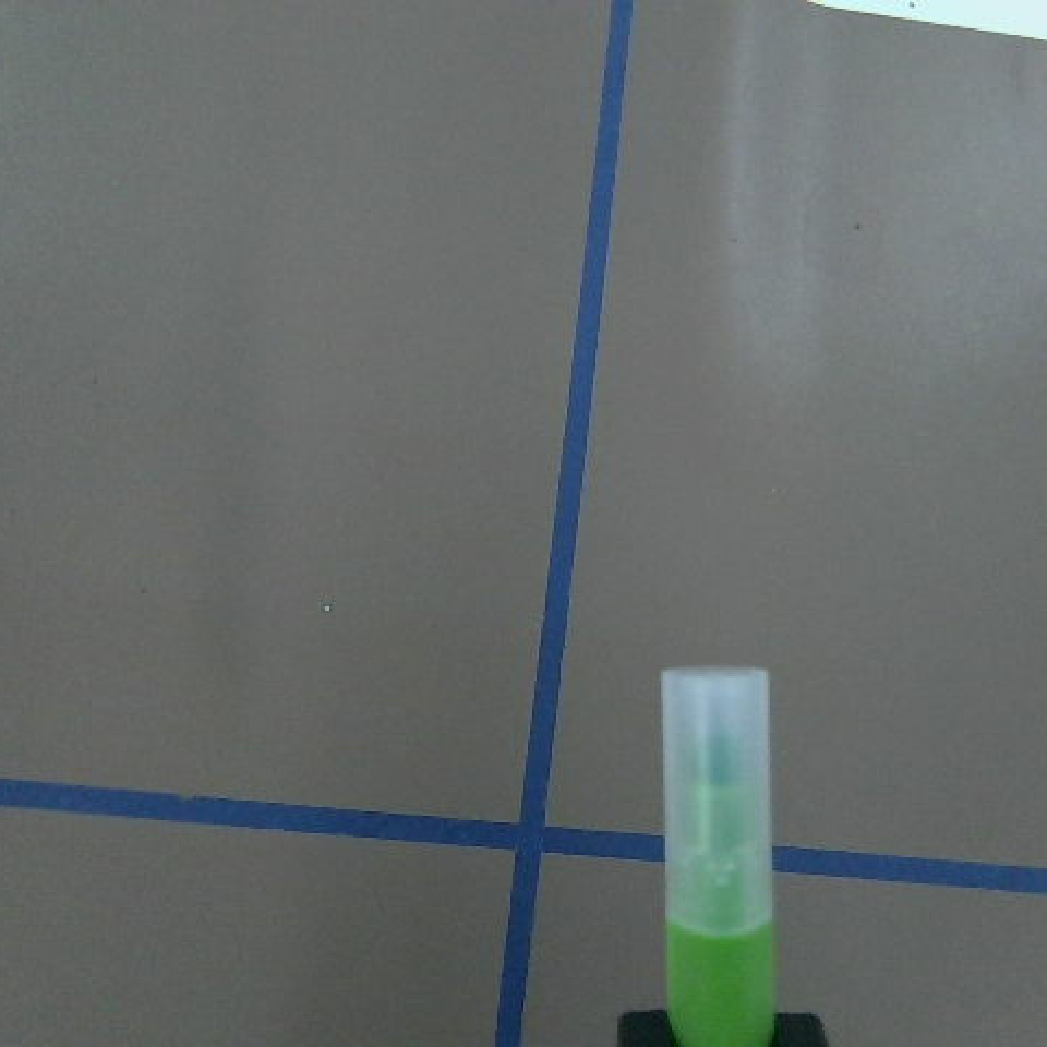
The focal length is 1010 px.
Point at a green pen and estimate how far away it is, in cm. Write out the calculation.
Position in the image: (720, 928)
Opposite edges: (667, 858), (772, 856)
Span in pixels = sqrt((772 - 667)^2 + (858 - 856)^2) = 105 px
Real span: about 1.6 cm
Depth = focal length * real span / span in pixels = 1010 * 1.6 / 105 = 15.4 cm
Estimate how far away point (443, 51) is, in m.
0.472
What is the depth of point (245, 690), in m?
0.403
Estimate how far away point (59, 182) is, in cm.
44.0
